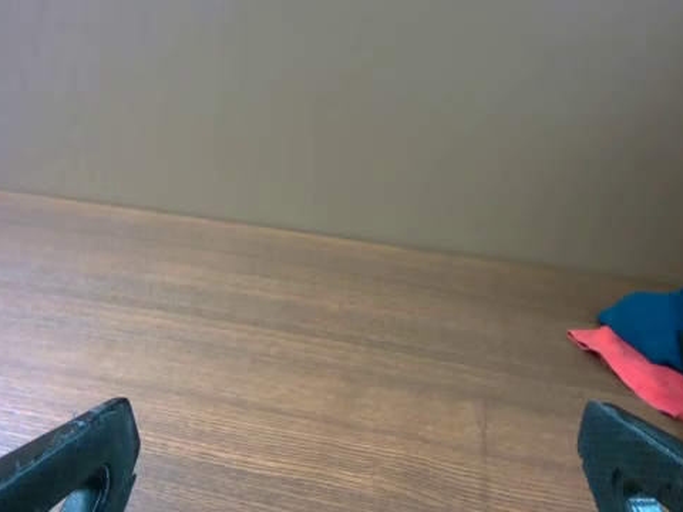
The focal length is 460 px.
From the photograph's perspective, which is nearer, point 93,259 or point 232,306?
point 232,306

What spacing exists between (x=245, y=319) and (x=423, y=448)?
20.6cm

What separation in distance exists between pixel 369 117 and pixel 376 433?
0.36 metres

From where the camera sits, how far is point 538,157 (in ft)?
1.71

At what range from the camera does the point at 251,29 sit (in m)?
0.52

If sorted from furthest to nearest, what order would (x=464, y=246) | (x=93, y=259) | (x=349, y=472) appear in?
(x=464, y=246), (x=93, y=259), (x=349, y=472)

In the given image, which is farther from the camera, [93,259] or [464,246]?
[464,246]

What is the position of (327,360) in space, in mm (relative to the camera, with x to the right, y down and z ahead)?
(-11, 89, 394)

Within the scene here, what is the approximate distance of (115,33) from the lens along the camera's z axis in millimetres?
551

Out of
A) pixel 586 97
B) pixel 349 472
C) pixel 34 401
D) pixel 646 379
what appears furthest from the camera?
pixel 586 97

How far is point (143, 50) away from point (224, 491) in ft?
1.64

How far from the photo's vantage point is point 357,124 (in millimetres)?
545

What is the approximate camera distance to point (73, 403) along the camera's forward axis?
0.34 m

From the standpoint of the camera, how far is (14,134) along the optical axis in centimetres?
63.8

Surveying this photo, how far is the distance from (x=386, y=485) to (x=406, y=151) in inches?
14.85

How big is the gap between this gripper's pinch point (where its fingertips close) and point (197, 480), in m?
0.24

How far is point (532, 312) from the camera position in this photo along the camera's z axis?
19.14 inches

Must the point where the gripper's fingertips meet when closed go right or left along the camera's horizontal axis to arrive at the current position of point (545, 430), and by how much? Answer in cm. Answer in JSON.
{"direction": "right", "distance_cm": 14.8}

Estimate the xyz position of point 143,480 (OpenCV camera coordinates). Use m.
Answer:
(-0.119, 0.135, 0.284)

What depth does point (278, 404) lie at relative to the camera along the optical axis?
34.5 centimetres

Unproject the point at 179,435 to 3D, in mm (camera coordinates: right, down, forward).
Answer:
(-108, 121, 315)

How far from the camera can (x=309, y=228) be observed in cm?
62.0

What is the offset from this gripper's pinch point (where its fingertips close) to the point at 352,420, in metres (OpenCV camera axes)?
(0.003, 0.085, 0.242)

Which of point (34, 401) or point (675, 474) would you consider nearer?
point (675, 474)

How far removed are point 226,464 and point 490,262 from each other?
1.361 feet

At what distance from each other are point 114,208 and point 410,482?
0.55m

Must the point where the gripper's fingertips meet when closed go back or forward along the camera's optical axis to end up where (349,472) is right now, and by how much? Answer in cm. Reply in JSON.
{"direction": "forward", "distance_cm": 20.2}
